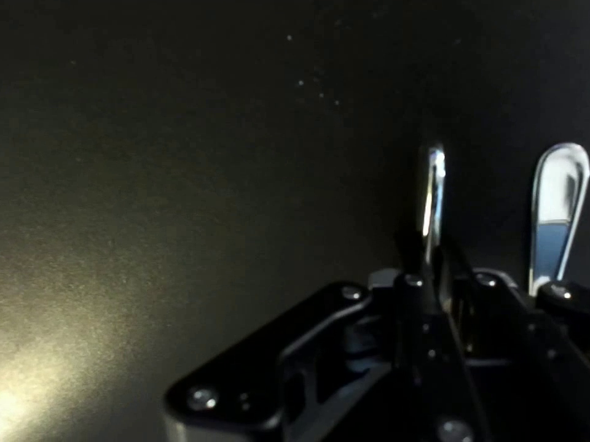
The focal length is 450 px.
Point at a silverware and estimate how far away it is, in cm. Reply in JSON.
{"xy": [563, 172], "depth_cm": 16.2}
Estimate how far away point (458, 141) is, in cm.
16.5
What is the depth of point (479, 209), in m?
0.17
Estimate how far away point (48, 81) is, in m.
0.18
